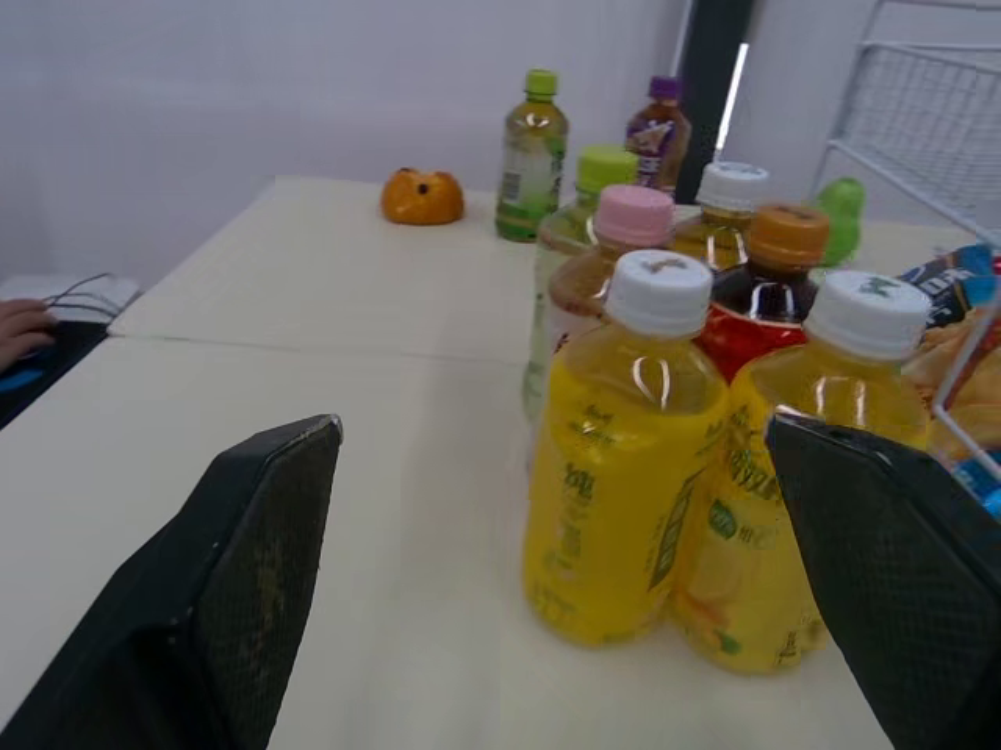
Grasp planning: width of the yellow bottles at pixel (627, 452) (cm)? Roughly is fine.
about 6 centimeters
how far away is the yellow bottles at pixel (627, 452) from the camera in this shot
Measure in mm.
about 195 millimeters
